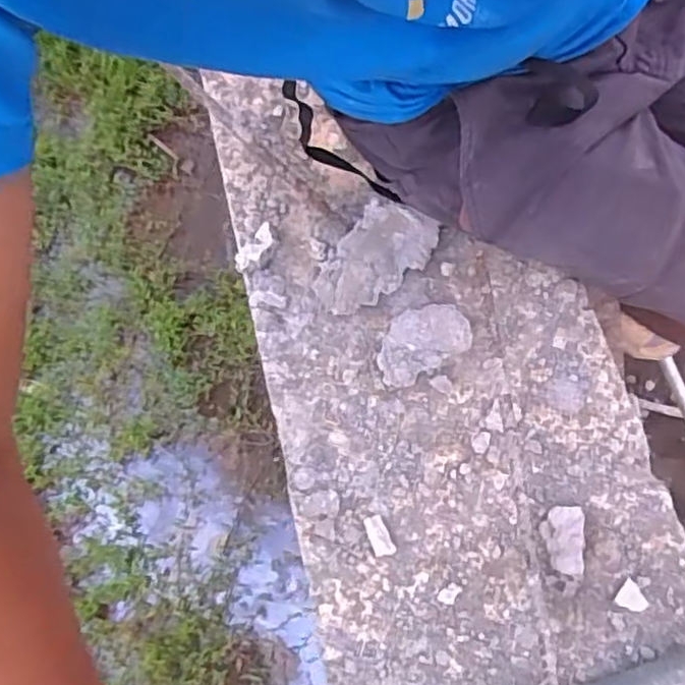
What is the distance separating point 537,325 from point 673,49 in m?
0.258

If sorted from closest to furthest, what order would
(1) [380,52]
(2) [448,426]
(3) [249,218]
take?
(1) [380,52] < (2) [448,426] < (3) [249,218]

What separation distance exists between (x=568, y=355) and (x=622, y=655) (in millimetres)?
238

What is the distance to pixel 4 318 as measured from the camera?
285 mm

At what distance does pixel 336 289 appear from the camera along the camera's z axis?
60.4cm

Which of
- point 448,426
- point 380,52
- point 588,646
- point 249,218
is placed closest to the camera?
point 380,52

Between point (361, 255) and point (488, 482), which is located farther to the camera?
point (361, 255)

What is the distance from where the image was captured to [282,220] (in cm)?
66.6

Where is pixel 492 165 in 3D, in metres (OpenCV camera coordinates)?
(0.119, -0.137, 0.519)

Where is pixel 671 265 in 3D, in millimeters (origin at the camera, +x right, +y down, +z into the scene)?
(267, -63, 524)

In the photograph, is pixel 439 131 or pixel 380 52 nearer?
pixel 380 52

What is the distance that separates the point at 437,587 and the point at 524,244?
10.84 inches

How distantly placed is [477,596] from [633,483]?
0.154 metres

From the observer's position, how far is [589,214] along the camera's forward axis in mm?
525

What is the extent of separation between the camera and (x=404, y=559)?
53.5 cm

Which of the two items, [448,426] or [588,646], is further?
[448,426]

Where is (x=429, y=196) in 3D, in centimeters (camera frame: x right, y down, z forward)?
(7.9, -12.5, 58.3)

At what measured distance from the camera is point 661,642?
19.07 inches

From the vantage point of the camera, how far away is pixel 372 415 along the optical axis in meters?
0.584

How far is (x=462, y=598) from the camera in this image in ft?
1.699

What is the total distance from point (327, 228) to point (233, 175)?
114mm

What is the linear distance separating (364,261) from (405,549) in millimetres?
244

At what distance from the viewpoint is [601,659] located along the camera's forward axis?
1.600 feet
